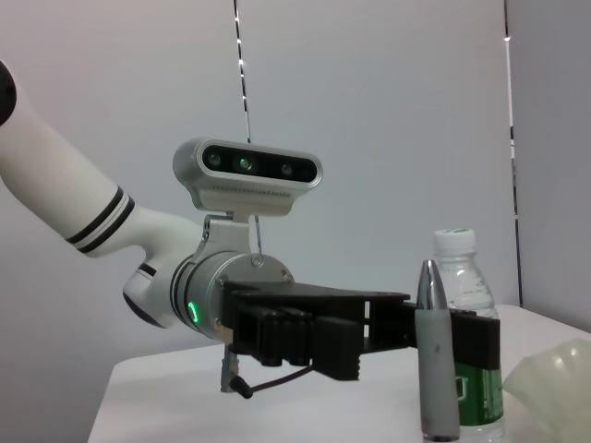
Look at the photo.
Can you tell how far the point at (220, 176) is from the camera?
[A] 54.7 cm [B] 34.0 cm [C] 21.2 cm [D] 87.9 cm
B
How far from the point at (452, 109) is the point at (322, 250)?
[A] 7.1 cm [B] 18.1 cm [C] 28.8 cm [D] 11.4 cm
C
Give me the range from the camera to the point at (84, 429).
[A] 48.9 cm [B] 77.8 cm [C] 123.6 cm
B
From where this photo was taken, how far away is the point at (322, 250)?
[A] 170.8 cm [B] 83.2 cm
B
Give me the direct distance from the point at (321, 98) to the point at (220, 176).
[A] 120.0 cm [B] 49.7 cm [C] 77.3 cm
B
